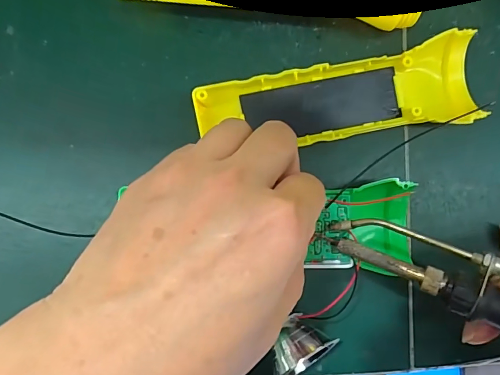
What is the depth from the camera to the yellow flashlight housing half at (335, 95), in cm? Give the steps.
Opposite edges: (197, 129), (464, 68)
Physical span across the view ~ 15.7 cm
Apparent span = sqrt((464 - 197)**2 + (129 - 68)**2) = 274 px
Focal length ~ 410 px
Depth = focal length * physical span / apparent span = 410 * 15.7 / 274 = 23.5 cm
